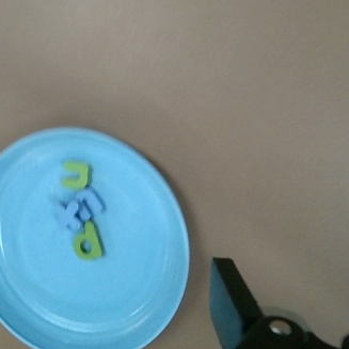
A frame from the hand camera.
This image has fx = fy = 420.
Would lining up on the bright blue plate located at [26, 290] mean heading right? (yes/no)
no
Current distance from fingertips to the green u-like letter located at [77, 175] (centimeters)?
The Euclidean distance from the gripper fingertips to the green u-like letter located at [77, 175] is 20.2 cm.
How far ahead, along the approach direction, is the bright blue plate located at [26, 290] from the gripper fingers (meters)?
Depth-wise, along the approach, the bright blue plate located at [26, 290] lies in front of the fingers by 0.205 m.
